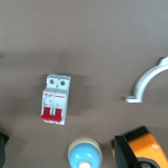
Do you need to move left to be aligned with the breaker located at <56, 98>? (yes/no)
Yes
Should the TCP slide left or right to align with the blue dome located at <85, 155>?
right
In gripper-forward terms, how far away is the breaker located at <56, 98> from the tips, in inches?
4.7
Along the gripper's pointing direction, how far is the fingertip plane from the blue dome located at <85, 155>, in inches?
5.9
